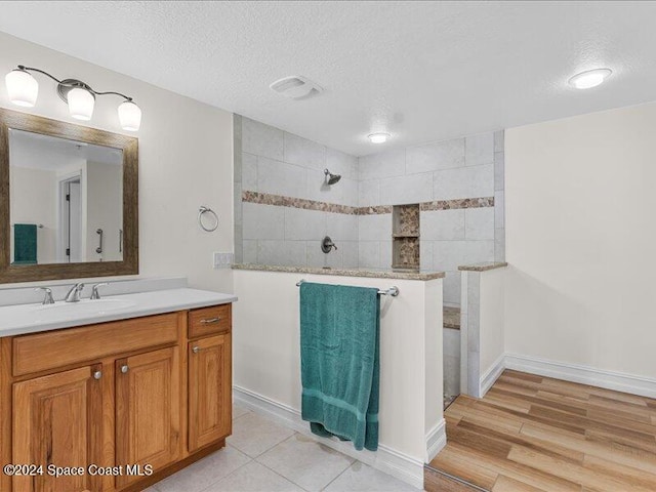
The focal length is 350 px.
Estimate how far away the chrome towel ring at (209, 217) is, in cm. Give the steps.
Opposite edges: (208, 206), (208, 232)
Real span ≈ 18.9 cm
Span in the image = 232 − 206 = 26 px
Distance = focal length × real span ÷ span in the image = 350 × 18.9 ÷ 26 = 254.4 cm
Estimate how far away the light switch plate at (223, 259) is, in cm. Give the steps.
Opposite edges: (213, 260), (234, 260)
Real span ≈ 16.2 cm
Span in the image = 234 − 213 = 21 px
Distance = focal length × real span ÷ span in the image = 350 × 16.2 ÷ 21 = 270.0 cm
